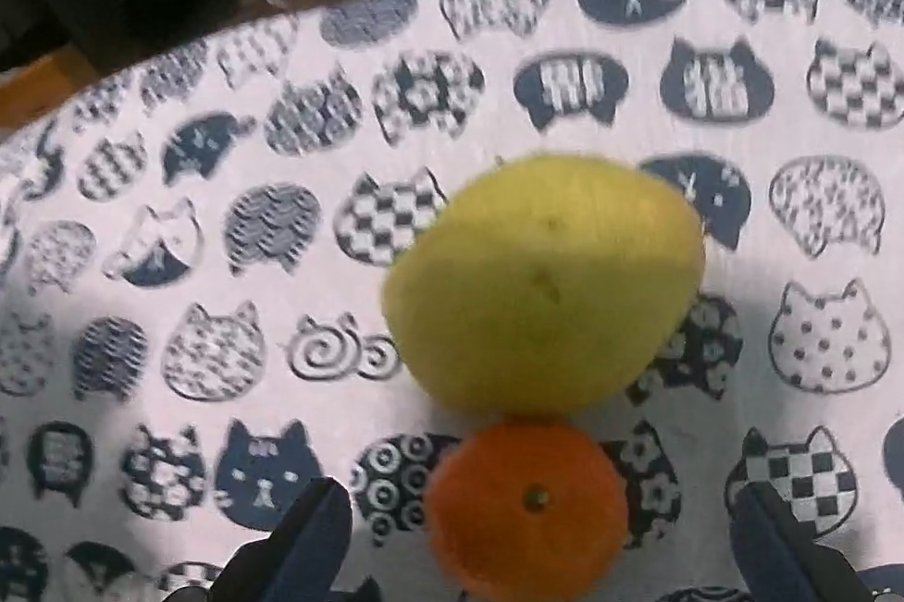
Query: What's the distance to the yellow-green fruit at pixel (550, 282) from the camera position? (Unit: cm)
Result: Around 11.2 cm.
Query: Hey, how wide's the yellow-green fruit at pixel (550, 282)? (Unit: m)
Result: Around 0.070 m.
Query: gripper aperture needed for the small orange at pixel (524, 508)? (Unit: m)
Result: Around 0.046 m.
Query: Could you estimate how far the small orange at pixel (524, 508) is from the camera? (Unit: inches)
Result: Around 4.5 in.
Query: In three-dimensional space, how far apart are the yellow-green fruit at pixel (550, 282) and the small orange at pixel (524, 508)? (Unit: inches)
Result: Around 1.8 in.
